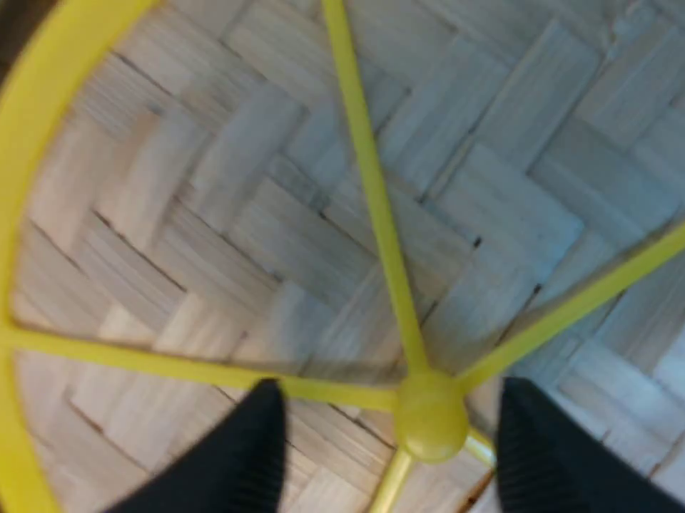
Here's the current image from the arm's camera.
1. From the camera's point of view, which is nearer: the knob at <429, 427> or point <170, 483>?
Pretty sure it's point <170, 483>.
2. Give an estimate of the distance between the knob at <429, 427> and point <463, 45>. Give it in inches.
That's roughly 2.8in.
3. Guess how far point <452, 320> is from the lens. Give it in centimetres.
Its depth is about 12.5cm.
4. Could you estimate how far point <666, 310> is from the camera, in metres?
0.122m from the camera.
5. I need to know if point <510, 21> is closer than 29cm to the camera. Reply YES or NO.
YES
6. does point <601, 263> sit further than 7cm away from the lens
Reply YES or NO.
YES
